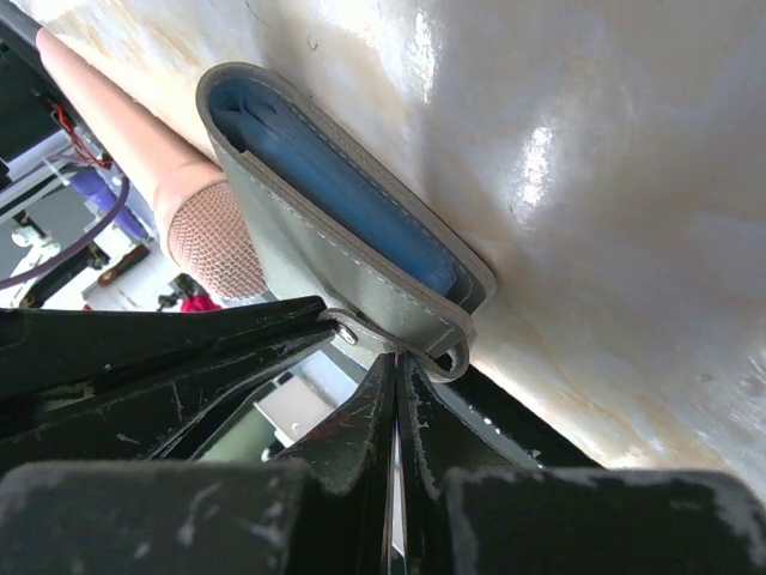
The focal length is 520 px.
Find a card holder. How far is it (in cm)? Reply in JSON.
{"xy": [353, 244], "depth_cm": 10.7}
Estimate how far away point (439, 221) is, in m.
0.104
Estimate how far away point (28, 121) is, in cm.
38.6
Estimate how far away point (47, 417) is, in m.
0.089
